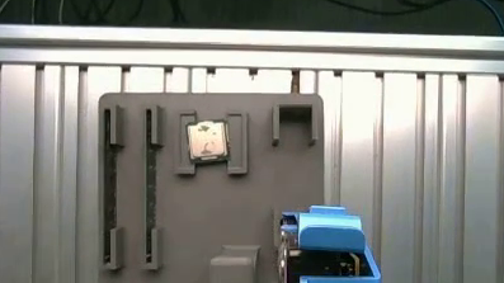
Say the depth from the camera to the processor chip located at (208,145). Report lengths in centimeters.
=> Somewhere near 45.2 centimeters.
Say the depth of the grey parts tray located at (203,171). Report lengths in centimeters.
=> Somewhere near 46.2 centimeters.
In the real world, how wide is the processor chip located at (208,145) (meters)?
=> Somewhere near 0.035 meters.
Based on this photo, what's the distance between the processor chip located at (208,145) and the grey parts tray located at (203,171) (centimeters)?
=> Straight line: 2.7 centimeters.
